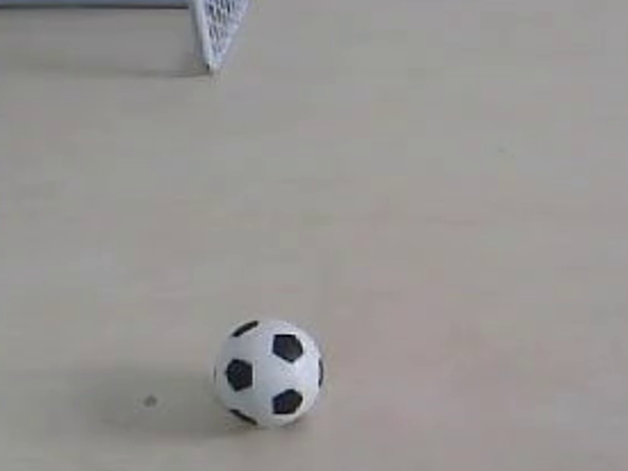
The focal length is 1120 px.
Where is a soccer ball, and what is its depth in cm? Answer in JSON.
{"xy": [267, 378], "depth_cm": 35.4}
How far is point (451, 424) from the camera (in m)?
0.375
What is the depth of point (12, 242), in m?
0.479
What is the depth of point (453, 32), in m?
0.614
